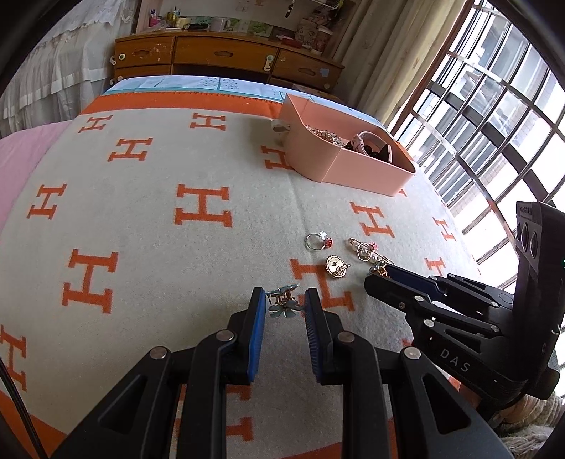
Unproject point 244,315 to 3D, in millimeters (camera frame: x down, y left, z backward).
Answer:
(40, 18, -96)

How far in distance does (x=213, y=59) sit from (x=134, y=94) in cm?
77.1

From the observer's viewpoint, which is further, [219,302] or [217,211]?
[217,211]

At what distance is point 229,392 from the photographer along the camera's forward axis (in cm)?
9.7

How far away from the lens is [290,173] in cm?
22.9

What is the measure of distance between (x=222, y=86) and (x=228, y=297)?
0.399 m

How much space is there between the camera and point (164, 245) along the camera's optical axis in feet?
0.456

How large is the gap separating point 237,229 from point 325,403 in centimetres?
14.1

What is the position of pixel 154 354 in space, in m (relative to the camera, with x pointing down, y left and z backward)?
(0.046, 0.048, -0.061)

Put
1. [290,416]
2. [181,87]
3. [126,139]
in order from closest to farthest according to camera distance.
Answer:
[290,416] < [126,139] < [181,87]

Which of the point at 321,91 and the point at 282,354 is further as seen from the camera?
the point at 321,91

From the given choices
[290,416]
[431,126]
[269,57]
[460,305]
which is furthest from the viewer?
[269,57]

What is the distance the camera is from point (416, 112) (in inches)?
29.77

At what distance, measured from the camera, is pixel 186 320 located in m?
0.115

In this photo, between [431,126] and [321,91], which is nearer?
[431,126]

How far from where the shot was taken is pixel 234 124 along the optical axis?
262mm

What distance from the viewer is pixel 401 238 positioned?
0.743ft

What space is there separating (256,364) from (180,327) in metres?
0.065

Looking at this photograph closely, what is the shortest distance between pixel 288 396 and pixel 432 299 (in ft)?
0.430

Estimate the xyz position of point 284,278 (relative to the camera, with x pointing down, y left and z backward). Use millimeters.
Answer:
(35, -1, -153)

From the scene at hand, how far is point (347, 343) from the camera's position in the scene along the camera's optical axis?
0.072m

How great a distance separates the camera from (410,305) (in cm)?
12.1

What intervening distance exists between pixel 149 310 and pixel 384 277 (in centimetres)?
16.4
